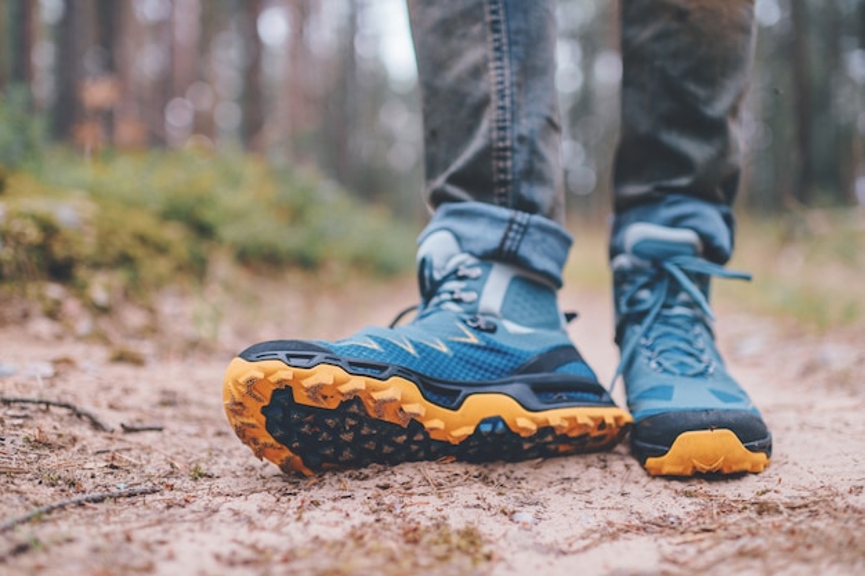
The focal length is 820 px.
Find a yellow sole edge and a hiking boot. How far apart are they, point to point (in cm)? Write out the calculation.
Yellow sole edge: pixel (394, 408), depth ≈ 55.5 cm
Hiking boot: pixel (429, 380), depth ≈ 58.4 cm
Offset across the image ≈ 2.8 cm
Depth offset = 58.4 - 55.5 = 2.9 cm
Distance = √(offset across the image² + depth offset²) = √(2.8² + 2.9²) = 4.0 cm
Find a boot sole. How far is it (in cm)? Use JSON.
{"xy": [394, 421], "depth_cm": 56.0}
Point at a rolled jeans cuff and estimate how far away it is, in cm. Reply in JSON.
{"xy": [506, 236], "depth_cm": 63.7}
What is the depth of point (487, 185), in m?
0.643
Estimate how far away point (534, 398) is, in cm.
60.8
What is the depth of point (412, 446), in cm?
57.8
